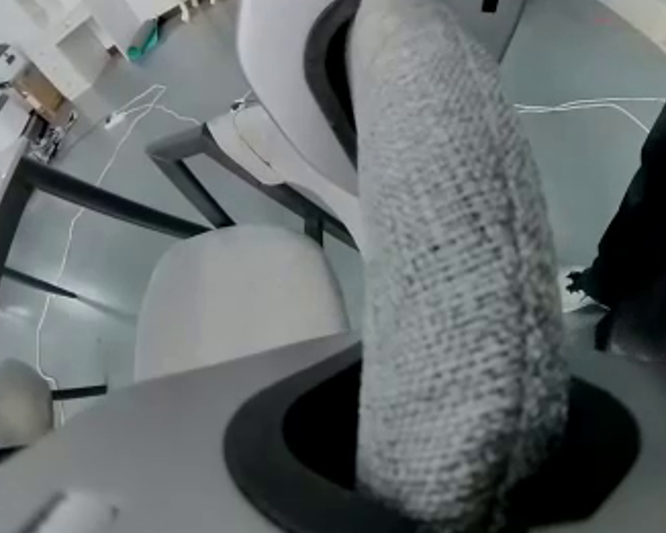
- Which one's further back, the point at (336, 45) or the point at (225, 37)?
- The point at (225, 37).
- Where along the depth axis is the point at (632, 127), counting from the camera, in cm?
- 64.8 centimetres.
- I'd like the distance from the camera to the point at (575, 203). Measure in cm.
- 71.1 centimetres.
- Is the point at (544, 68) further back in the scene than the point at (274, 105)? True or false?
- True.
